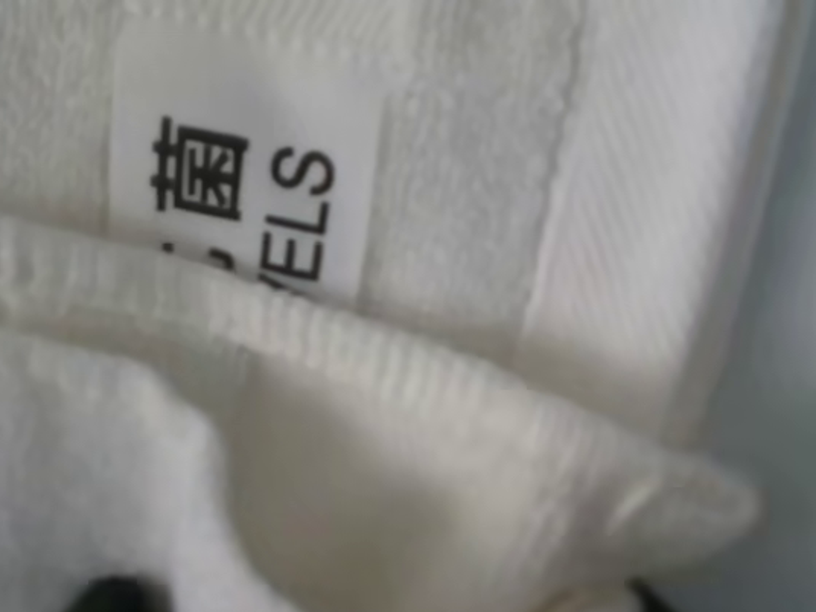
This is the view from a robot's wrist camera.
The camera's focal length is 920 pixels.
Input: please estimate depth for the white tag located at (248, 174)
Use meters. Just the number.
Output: 0.105
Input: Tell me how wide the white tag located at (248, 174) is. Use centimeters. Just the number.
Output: 3.0
